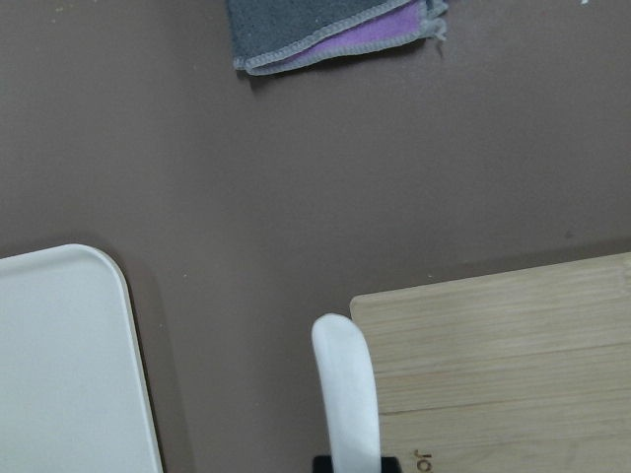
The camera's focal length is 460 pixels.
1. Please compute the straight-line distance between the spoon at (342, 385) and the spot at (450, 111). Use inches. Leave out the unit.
6.9
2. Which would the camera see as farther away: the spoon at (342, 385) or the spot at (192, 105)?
spot at (192, 105)
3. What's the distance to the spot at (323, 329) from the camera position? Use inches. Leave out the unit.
5.8
